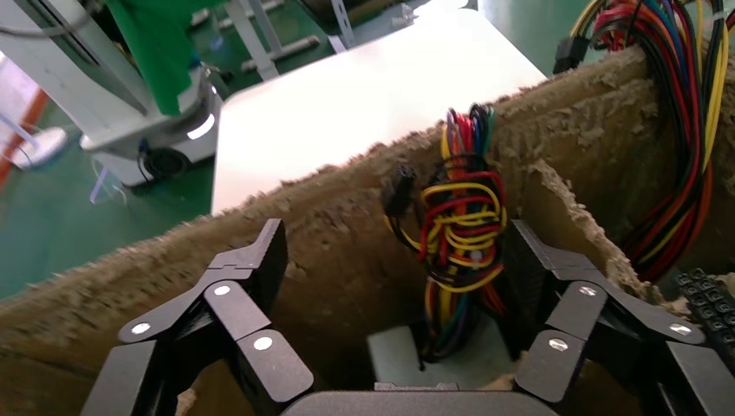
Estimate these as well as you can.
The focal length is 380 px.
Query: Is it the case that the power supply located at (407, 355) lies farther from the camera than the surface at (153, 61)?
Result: no
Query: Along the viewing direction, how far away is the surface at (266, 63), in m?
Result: 1.311 m
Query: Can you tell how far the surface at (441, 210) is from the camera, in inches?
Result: 6.7 in
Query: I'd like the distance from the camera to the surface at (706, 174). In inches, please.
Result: 6.7 in
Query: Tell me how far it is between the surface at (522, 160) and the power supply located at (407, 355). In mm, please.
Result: 137 mm
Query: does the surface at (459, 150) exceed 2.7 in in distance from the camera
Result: yes
